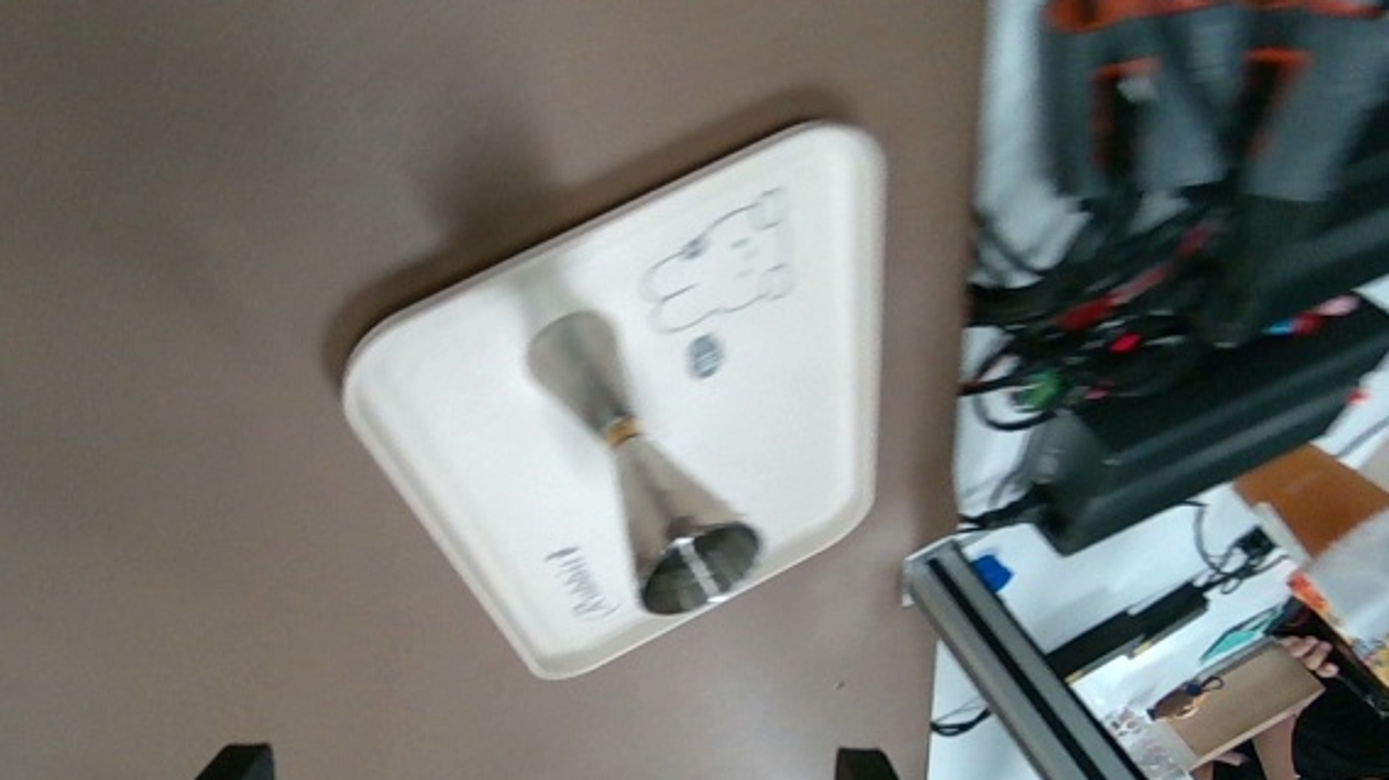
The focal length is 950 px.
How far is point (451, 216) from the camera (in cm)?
31.5
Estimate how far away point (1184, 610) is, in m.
1.069
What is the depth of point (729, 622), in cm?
63.1
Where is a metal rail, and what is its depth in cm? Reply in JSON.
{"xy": [1047, 678], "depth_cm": 61.2}
